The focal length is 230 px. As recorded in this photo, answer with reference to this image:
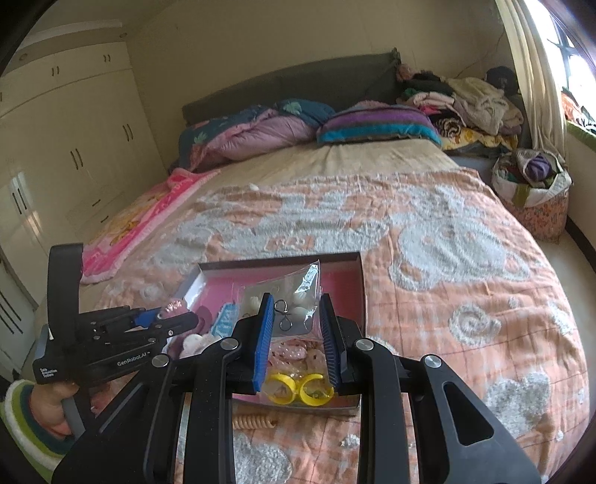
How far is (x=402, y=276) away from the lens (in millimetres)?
315

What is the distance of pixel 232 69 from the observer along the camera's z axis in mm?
1741

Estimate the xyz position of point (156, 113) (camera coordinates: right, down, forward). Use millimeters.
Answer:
(-1723, -1614, 2093)

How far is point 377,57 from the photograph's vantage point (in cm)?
136.6

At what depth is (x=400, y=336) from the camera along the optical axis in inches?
9.42

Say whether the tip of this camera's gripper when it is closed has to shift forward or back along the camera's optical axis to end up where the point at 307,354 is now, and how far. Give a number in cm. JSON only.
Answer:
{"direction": "forward", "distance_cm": 9.9}

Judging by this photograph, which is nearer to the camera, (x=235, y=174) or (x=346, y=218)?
(x=346, y=218)

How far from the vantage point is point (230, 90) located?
1781 mm

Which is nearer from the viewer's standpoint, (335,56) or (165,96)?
(335,56)

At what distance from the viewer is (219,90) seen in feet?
6.160

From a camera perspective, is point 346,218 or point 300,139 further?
point 300,139

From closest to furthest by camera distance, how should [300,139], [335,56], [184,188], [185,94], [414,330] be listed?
[414,330], [184,188], [300,139], [335,56], [185,94]

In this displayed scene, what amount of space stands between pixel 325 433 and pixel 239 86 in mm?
2406

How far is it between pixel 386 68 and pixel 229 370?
2.109m

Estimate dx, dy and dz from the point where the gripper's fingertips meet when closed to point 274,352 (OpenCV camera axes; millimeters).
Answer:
(-25, 81, 100)

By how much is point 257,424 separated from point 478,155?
168.9 centimetres

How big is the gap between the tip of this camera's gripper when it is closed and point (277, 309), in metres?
0.013

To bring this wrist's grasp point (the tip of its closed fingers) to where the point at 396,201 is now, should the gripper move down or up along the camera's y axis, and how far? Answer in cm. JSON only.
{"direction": "up", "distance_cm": 13.8}

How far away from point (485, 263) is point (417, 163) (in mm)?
509

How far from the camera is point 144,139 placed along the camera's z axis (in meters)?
2.185

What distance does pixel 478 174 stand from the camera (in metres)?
0.497

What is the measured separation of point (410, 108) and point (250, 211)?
40.74 inches

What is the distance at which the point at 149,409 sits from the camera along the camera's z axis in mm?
41

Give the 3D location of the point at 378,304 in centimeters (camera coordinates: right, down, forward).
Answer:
(11.1, 8.2, 28.8)

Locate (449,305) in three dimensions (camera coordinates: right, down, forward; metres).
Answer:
(0.203, 0.082, 0.247)

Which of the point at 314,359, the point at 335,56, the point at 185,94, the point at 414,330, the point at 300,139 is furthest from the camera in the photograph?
the point at 185,94

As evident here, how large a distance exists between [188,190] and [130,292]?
26.82 inches
